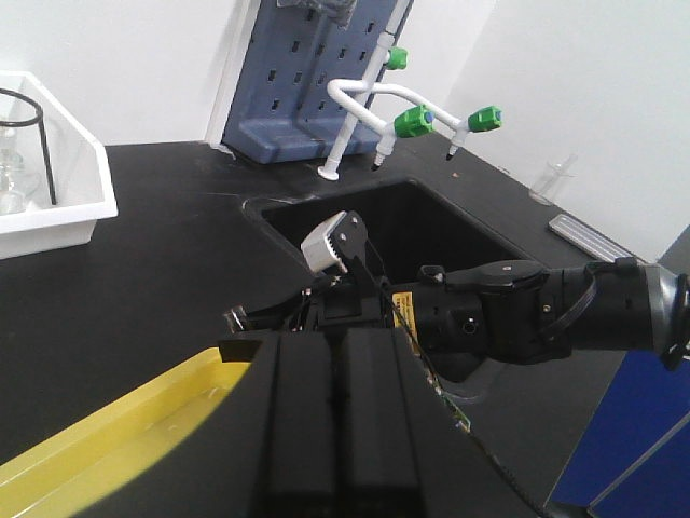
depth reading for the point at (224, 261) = 0.70 m.
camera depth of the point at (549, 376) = 0.76 m.
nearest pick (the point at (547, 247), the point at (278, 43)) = The point at (278, 43).
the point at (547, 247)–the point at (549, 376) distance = 0.46 m.
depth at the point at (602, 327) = 0.37 m.
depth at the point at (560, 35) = 1.35 m.
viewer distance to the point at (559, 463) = 0.62 m.
